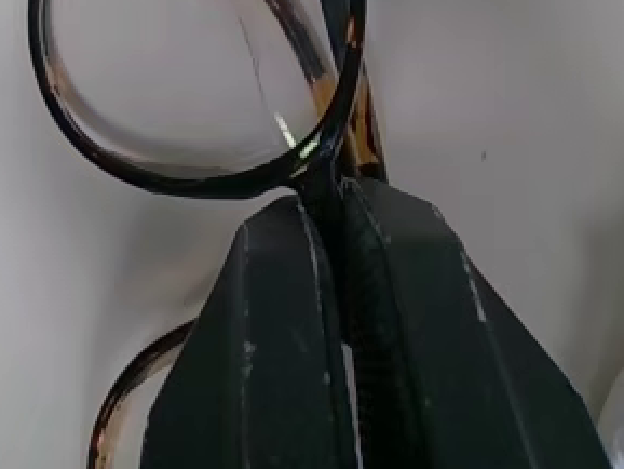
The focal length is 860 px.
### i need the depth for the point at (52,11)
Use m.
About 0.115 meters

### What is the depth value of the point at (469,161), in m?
About 0.125 meters

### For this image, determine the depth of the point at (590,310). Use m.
About 0.128 meters

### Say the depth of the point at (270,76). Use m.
About 0.120 meters

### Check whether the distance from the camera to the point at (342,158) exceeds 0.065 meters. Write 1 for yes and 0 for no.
1

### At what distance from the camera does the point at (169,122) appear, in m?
About 0.118 meters

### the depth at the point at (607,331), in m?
About 0.128 meters

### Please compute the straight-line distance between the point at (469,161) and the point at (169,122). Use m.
About 0.043 meters

